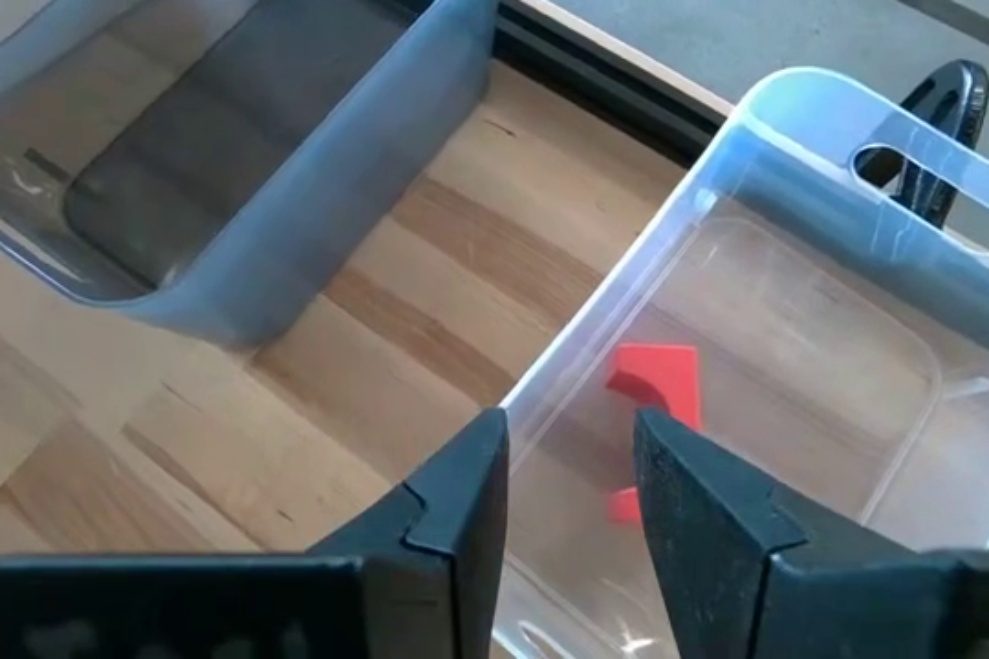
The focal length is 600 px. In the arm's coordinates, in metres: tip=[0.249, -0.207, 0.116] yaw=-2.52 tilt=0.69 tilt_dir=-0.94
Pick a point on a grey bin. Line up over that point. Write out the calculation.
Grey bin: at (176, 143)
Going straight down, the gripper lands at: (551, 489)
Gap right in the image ≈ -0.169 m
Gap up in the image ≈ 0.149 m
Image right, in the arm's axes = (cos(yaw), sin(yaw)) = (cos(-2.52), sin(-2.52)) = (-0.813, -0.582)
Image up, in the arm's axes = (-sin(yaw), cos(yaw)) = (0.582, -0.813)
Move = gap right × image right + gap up × image up = -0.169 × (-0.813, -0.582) + 0.149 × (0.582, -0.813) = (0.224, -0.023) m
Goal = tip + move = (0.249, -0.207) + (0.224, -0.023) = (0.473, -0.230) m
Length of the move = √(0.224² + (-0.023)²) = 0.225 m
Lined up already (within 0.02 m)? 0.225 ≥ 0.02, so no
